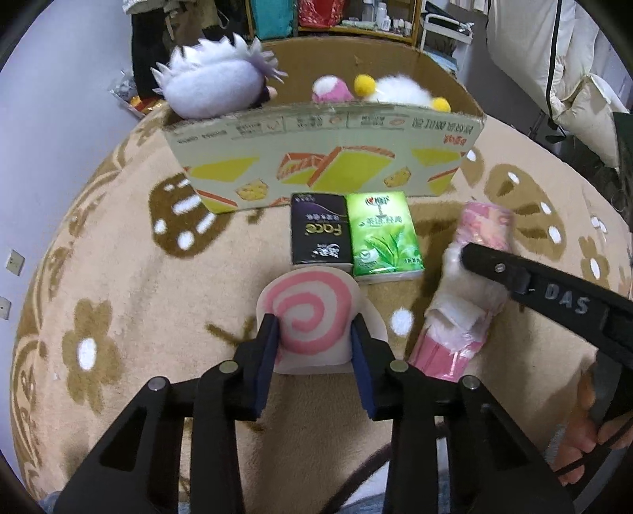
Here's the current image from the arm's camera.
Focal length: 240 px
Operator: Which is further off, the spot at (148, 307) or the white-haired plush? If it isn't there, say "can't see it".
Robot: spot at (148, 307)
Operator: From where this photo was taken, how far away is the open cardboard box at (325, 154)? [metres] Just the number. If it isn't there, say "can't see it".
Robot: 0.168
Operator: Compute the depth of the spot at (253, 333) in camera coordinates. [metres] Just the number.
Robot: 0.176
